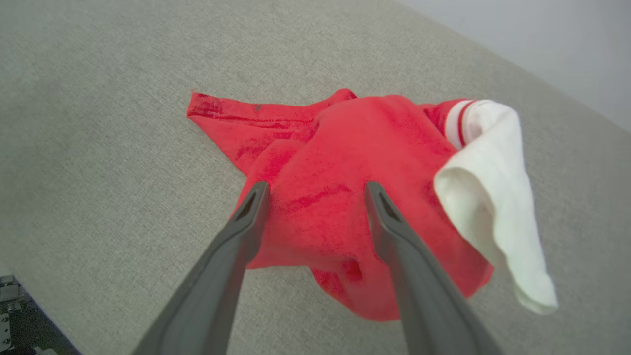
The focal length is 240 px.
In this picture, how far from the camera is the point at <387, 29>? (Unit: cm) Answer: 28.5 cm.
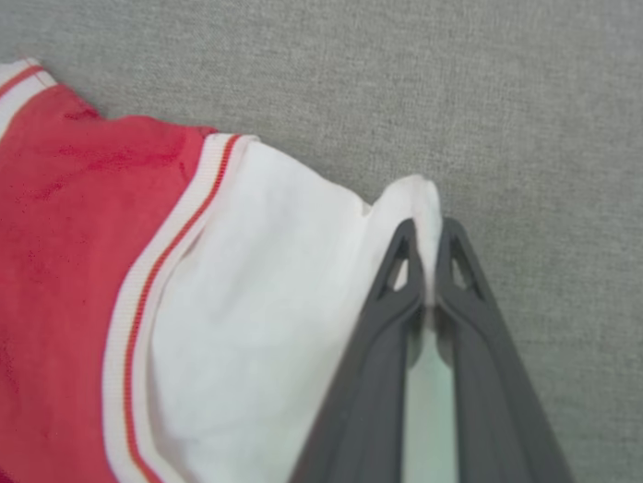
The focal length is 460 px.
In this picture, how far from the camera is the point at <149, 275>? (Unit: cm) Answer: 13.9 cm.
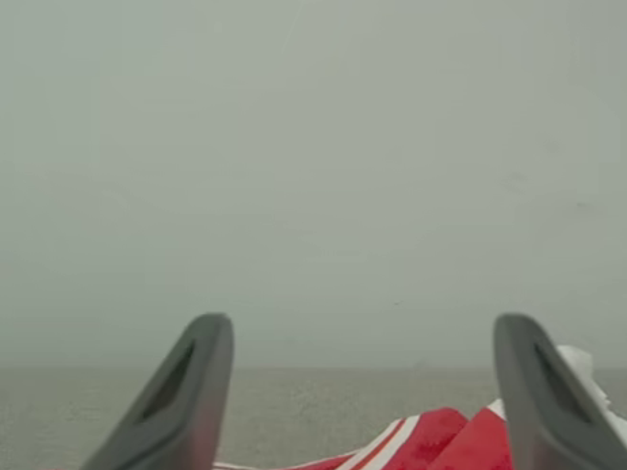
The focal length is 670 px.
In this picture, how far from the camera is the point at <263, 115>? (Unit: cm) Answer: 57.5 cm.
